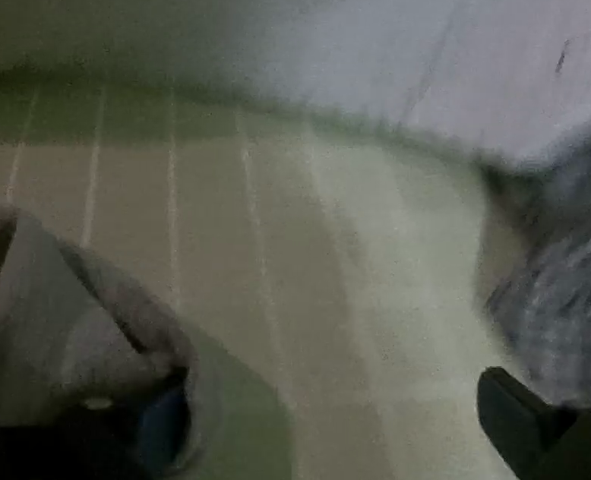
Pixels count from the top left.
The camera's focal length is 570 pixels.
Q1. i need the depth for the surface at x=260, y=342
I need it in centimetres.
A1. 25.5

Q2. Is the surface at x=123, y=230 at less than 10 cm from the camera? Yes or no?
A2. no

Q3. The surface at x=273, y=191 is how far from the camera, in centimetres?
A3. 32.1

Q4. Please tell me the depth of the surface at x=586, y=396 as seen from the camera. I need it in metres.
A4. 0.242

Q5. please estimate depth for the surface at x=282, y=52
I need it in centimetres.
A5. 26.7

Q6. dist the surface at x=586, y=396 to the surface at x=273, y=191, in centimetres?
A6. 20.1

